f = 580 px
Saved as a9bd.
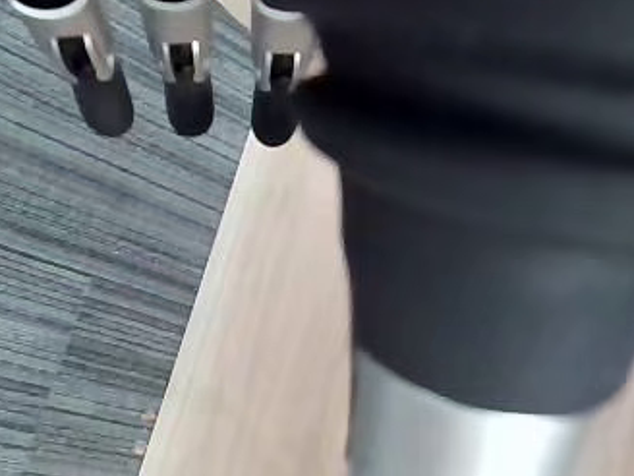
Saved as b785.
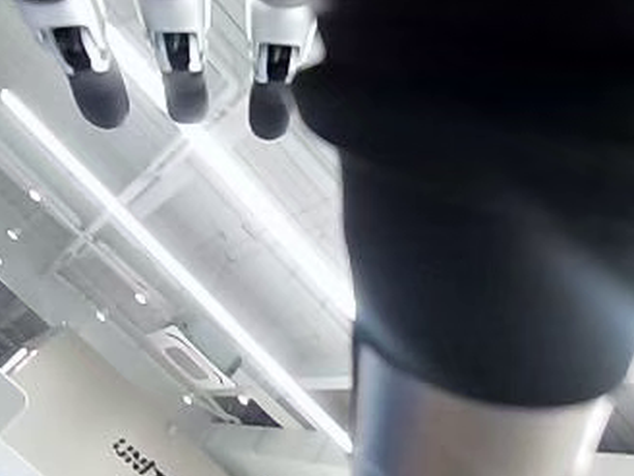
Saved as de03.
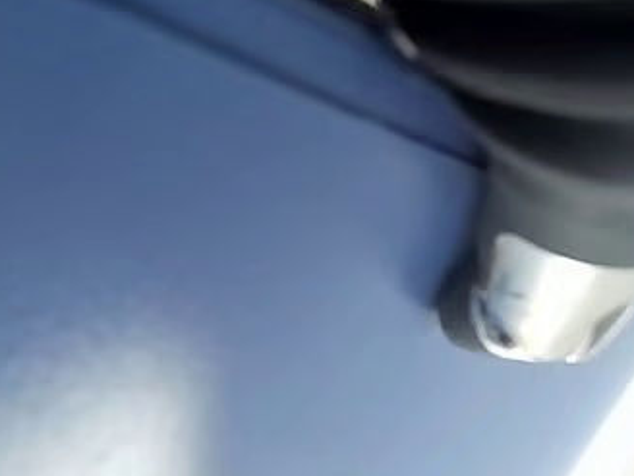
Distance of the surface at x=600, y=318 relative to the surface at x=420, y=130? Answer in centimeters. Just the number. 3.5
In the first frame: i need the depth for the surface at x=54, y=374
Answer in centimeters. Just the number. 55.2
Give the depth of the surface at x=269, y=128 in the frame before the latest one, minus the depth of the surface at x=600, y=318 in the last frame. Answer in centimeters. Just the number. 13.1
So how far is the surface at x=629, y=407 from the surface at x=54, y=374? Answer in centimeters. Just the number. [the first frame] 49.0
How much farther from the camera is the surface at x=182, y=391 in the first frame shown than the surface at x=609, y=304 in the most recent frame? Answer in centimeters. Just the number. 49.1
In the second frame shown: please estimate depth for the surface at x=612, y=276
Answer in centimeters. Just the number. 5.9
